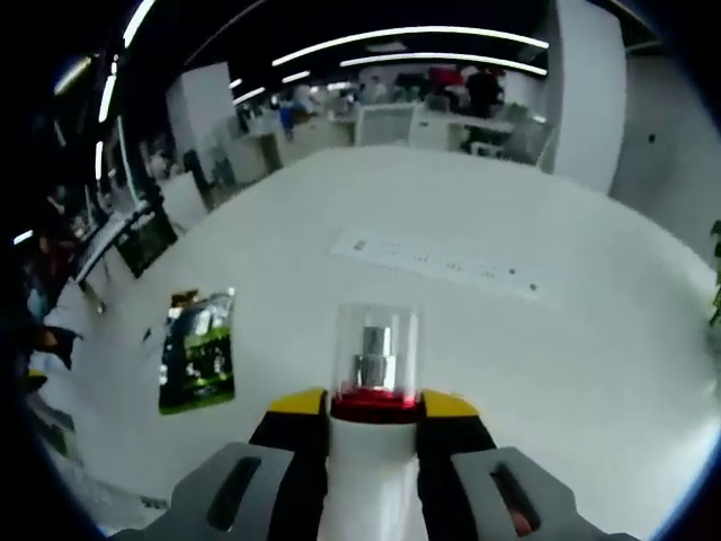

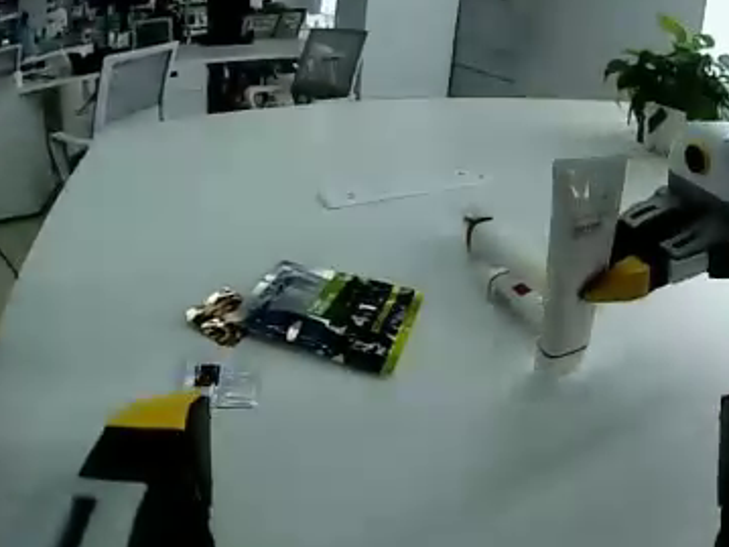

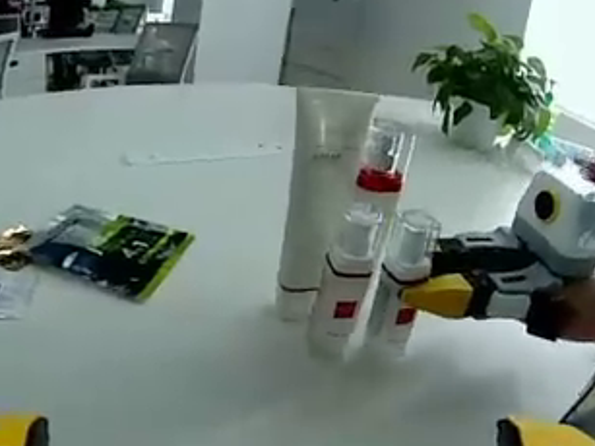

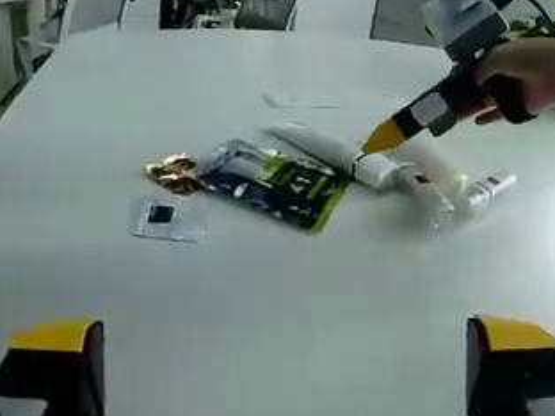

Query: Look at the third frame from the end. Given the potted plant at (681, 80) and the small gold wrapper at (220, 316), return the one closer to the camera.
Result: the small gold wrapper
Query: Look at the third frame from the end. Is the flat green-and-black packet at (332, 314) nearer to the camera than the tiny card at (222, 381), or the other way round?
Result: the tiny card
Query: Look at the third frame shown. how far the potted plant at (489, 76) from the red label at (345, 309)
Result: 88.5cm
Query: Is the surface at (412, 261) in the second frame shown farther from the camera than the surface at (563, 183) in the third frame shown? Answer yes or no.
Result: yes
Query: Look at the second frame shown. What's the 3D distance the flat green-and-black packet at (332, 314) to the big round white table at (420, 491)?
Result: 18.4cm
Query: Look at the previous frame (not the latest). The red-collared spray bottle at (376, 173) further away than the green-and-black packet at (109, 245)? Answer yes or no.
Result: no
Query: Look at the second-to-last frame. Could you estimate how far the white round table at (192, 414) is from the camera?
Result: 23.6cm
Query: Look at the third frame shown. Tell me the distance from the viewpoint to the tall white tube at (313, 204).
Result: 28.4cm
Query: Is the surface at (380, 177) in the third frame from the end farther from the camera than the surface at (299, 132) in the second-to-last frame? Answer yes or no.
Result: yes
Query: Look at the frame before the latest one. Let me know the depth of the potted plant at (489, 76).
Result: 90.4cm
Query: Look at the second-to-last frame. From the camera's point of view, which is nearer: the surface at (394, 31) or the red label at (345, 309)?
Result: the red label at (345, 309)
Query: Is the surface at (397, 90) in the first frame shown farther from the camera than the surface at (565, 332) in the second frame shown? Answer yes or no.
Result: yes
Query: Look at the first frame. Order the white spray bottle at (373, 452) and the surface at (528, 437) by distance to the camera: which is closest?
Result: the white spray bottle at (373, 452)
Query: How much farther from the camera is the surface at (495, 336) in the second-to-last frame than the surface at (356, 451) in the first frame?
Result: 27.8cm
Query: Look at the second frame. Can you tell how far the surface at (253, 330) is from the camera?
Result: 37.0cm
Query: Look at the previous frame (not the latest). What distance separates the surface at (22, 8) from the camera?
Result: 327.5cm
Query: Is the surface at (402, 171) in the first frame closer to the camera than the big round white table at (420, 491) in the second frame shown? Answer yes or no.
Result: no
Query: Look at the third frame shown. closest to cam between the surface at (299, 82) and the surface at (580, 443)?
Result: the surface at (580, 443)
